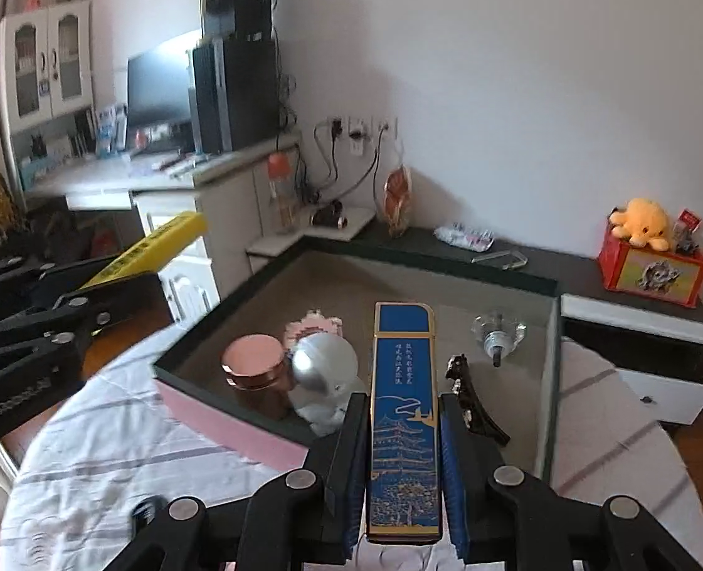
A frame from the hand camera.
The actual distance between the spot at (x=545, y=351) and the spot at (x=551, y=328) is close to 2.3 cm.
The spot at (x=648, y=494) appears at a camera distance of 17.8 cm.
Measured from the camera, the closer of the spot at (x=551, y=328) and the spot at (x=454, y=78) is the spot at (x=551, y=328).
